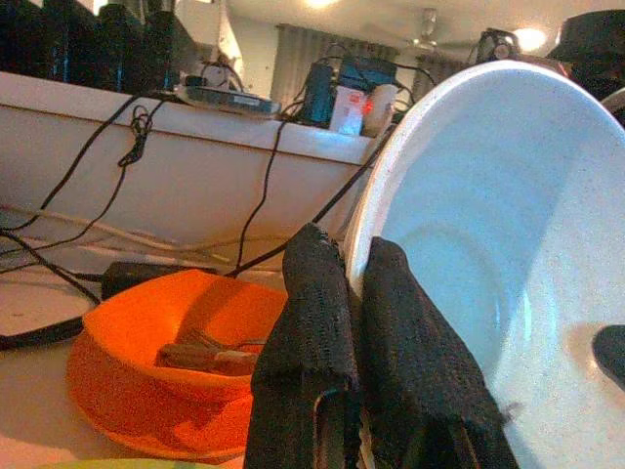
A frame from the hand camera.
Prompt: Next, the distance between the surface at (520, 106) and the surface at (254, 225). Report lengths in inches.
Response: Roughly 16.8 inches

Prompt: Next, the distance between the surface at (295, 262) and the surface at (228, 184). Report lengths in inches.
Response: Roughly 17.7 inches

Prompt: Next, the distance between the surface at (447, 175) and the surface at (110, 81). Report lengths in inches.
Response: Roughly 20.5 inches

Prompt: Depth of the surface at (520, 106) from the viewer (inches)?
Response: Roughly 4.9 inches

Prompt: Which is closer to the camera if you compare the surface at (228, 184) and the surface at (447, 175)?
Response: The surface at (447, 175)

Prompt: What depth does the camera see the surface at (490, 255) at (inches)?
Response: Roughly 6.4 inches

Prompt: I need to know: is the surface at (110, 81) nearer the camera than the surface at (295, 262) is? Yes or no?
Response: No

